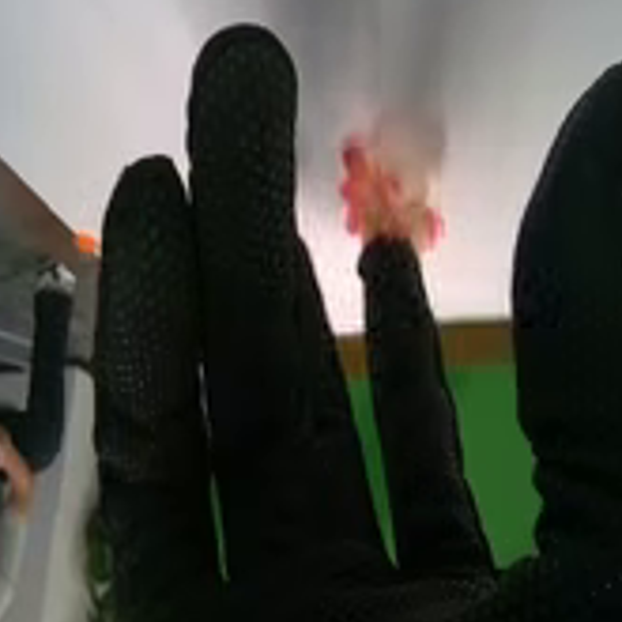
What depth does the camera see point column 574, row 47 at in millimetres? Reply in plain English.
=> Point column 574, row 47 sits 133 millimetres from the camera.
Point column 465, row 69 nearer to the lens than point column 20, row 333?
=> yes
From the camera's viewpoint, is point column 341, row 265 closer in than point column 69, row 476?
=> yes
What is the depth value of point column 412, row 92 in millimetres? Reply in plain English.
=> The estimated depth of point column 412, row 92 from the camera is 149 millimetres.
what's the real distance point column 20, row 333 to point column 341, row 265
I need it in millimetres. Reply in plain English.
=> The straight-line distance between point column 20, row 333 and point column 341, row 265 is 2579 millimetres.
